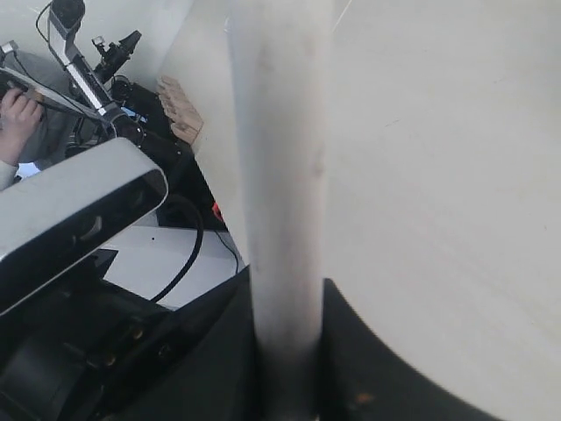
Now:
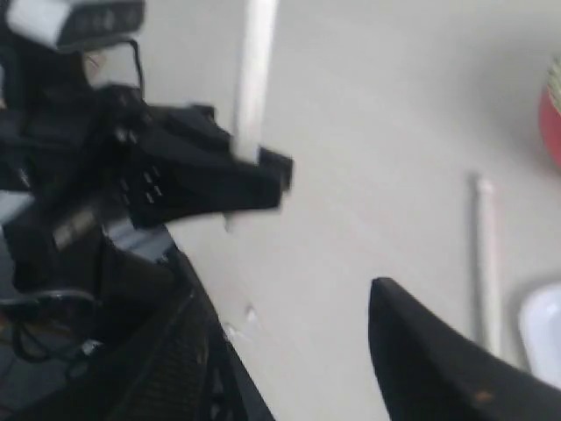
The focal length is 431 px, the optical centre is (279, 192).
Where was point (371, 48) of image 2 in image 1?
[463, 56]
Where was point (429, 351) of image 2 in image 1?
on the gripper
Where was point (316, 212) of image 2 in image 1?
[422, 281]
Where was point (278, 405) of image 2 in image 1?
out of view
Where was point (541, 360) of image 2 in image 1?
out of view
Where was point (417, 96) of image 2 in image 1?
[537, 106]
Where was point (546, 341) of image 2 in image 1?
out of view
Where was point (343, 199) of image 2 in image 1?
[454, 261]
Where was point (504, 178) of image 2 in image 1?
out of view
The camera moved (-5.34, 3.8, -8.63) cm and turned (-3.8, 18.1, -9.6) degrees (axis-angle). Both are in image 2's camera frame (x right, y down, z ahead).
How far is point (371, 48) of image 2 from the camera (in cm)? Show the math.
Match in image 1: (463, 56)
Lens distortion: small
Without the rotation = (463, 56) rotated by (3.8, -18.1, 9.6) degrees = (340, 57)
Shift in x = 340 - 371 = -31 px
Pixels from centre = 340 - 279 = 61 px
Depth = (focal length · move right - pixels from centre · move ahead) / shift = (431 · (-5.34) - 61 · (-8.63)) / (-31) = (-2301.54 - (-526.43)) / (-31) = -1775.11 / (-31) = 57.3 cm
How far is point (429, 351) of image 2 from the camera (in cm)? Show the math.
Match in image 1: it moves with the camera, so can't triangulate
Estimated depth ≈ 8.0 cm
